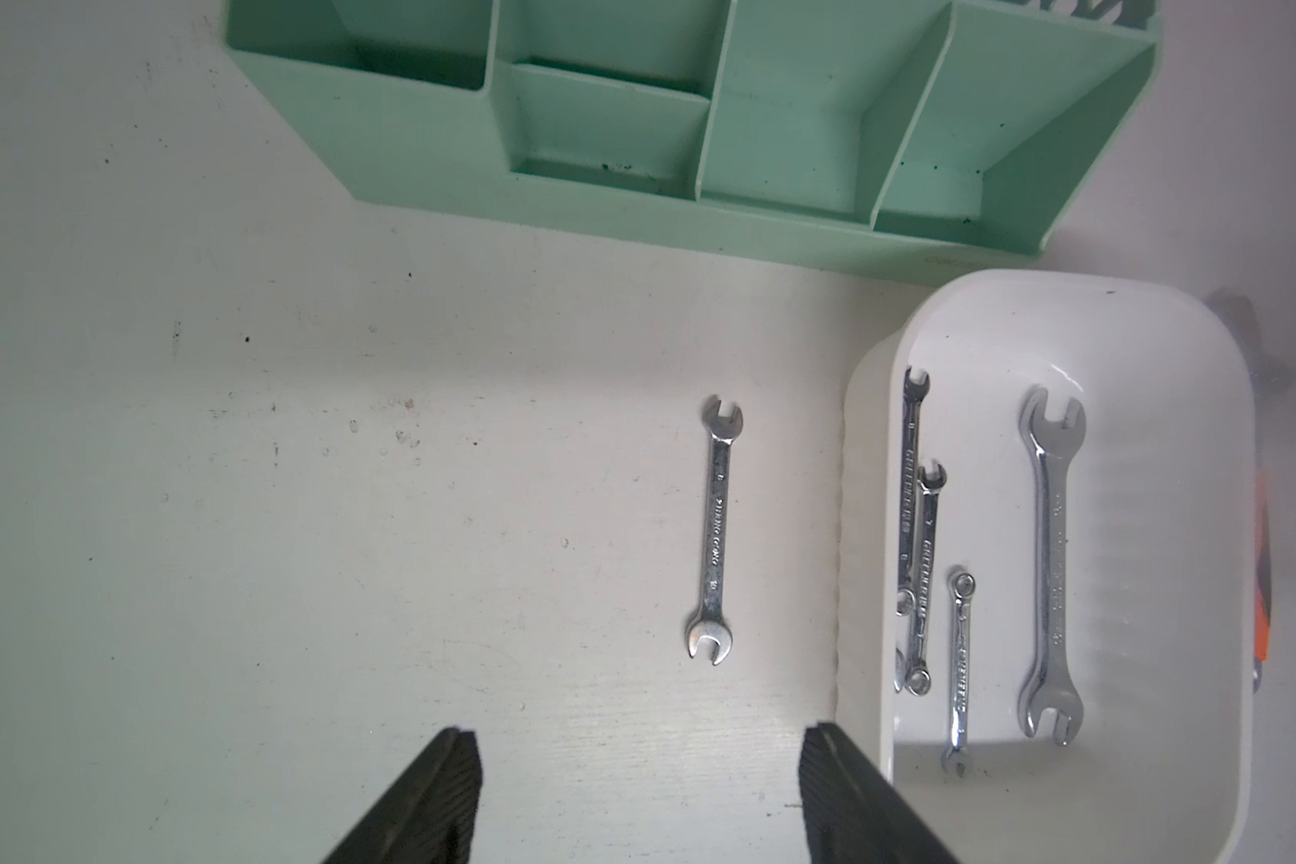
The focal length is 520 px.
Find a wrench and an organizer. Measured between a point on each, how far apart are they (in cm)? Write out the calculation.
Wrench: at (1055, 438), depth ≈ 27.8 cm
Organizer: at (861, 136), depth ≈ 24.6 cm
Difference across the image ≈ 17.8 cm
Depth difference = 27.8 − 24.6 = 3.2 cm
Total distance = √(difference across the image² + depth difference²) = √(17.8² + 3.2²) = 18.1 cm
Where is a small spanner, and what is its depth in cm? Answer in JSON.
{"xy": [917, 676], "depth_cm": 26.9}
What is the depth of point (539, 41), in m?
0.226
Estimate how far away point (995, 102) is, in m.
0.232
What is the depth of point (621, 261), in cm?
26.2
